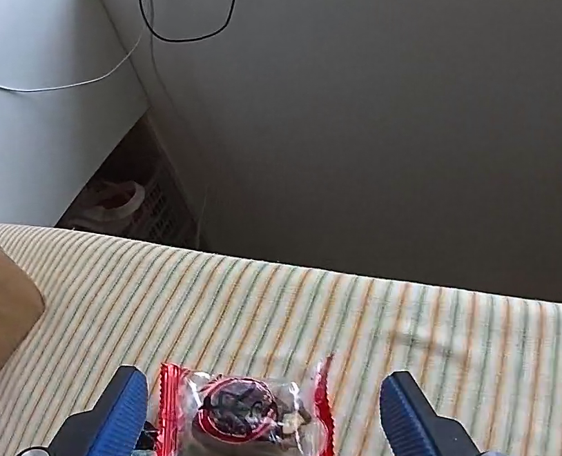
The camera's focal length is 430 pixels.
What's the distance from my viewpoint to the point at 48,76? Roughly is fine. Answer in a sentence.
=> The estimated depth of the point at 48,76 from the camera is 51 centimetres.
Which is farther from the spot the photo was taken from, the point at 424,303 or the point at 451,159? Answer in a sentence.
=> Of the pair the point at 424,303 and the point at 451,159, the one farther out is the point at 451,159.
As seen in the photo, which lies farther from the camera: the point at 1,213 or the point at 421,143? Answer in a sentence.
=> Between the point at 1,213 and the point at 421,143, the more distant from the lens is the point at 421,143.
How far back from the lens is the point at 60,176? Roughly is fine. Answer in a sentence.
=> The camera sees the point at 60,176 at a depth of 56 centimetres.
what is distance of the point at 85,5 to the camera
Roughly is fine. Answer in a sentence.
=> By my estimate, the point at 85,5 is 54 centimetres from the camera.
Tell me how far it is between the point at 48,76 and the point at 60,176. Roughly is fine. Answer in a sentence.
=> The distance separating the point at 48,76 and the point at 60,176 is roughly 15 centimetres.
